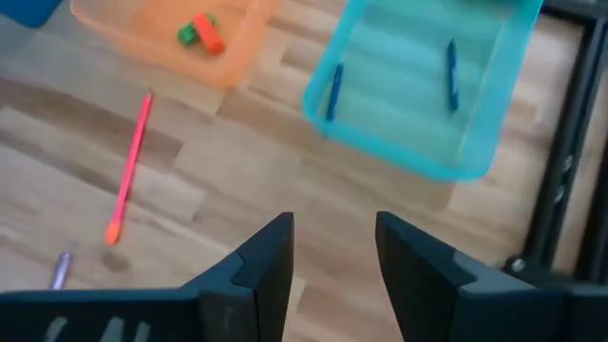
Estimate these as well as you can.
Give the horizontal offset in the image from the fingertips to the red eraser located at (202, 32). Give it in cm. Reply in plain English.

About 14.3 centimetres to the left, I think.

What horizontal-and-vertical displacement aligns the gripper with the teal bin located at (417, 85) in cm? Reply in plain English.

That's 11.9 centimetres to the right and 2.2 centimetres up.

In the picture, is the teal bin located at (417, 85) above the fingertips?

Yes.

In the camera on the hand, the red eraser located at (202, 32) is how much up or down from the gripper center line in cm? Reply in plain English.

Estimate: 8.3 centimetres up.

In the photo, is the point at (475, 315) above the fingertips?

No.

